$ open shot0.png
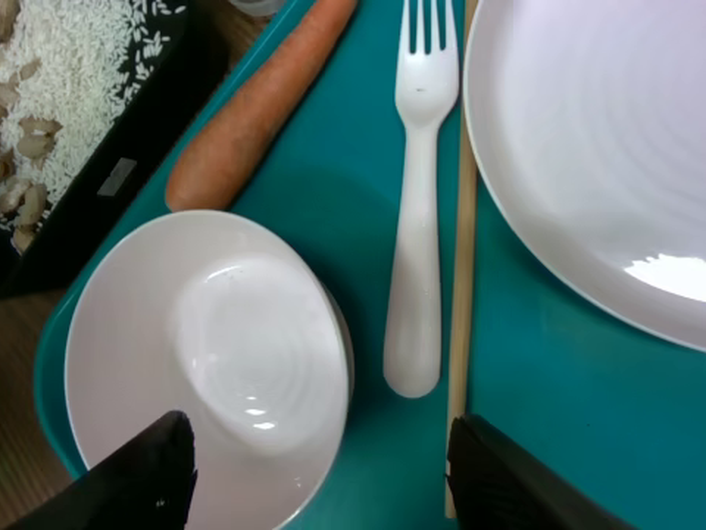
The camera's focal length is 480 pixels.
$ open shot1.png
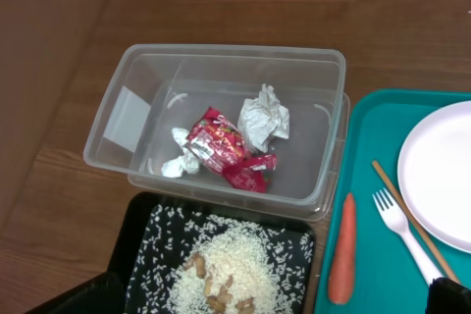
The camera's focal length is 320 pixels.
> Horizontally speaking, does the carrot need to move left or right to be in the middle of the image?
left
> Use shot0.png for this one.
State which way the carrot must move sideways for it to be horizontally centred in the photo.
right
